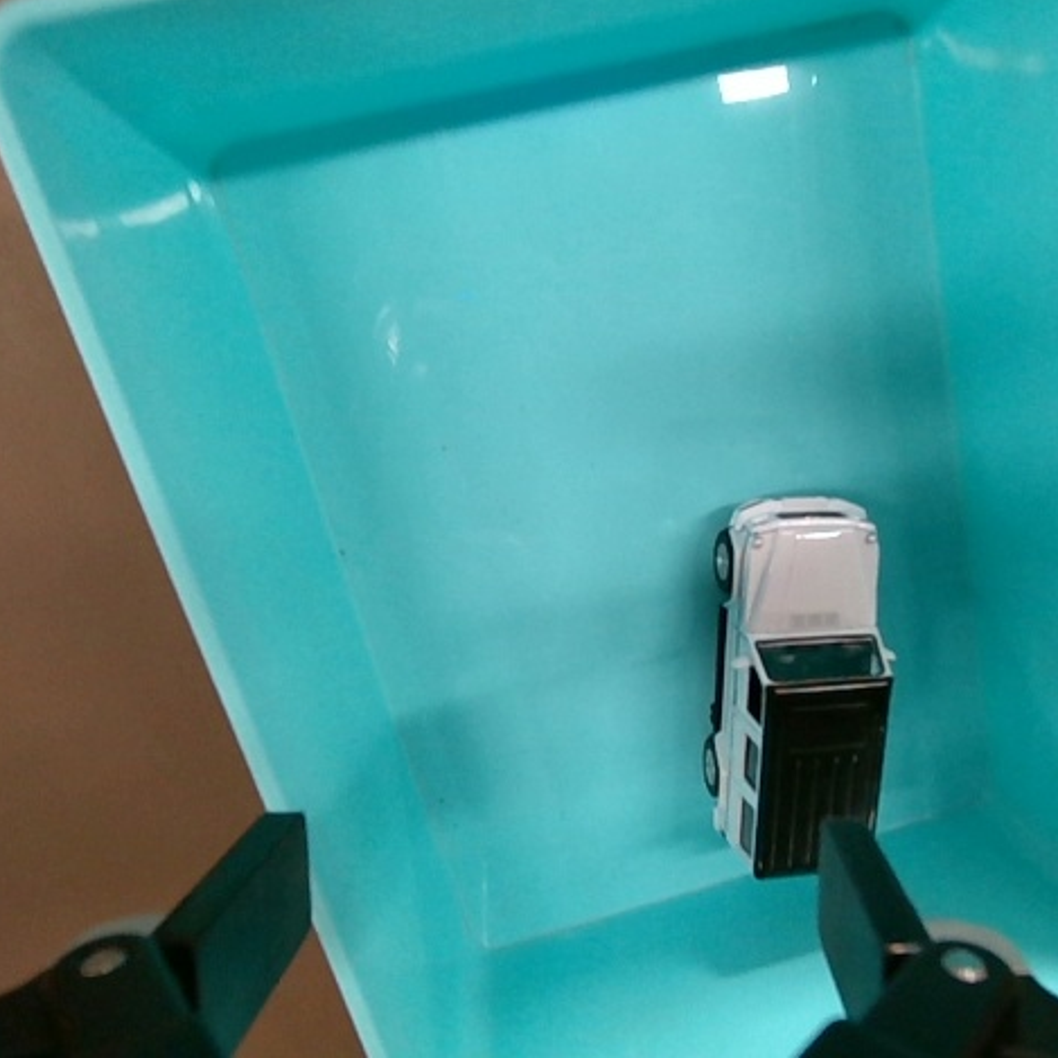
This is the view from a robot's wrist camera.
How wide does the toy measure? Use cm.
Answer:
5.9 centimetres.
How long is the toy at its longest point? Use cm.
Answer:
12.4 centimetres.
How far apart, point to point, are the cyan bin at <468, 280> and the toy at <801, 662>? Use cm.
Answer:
15.9 centimetres.
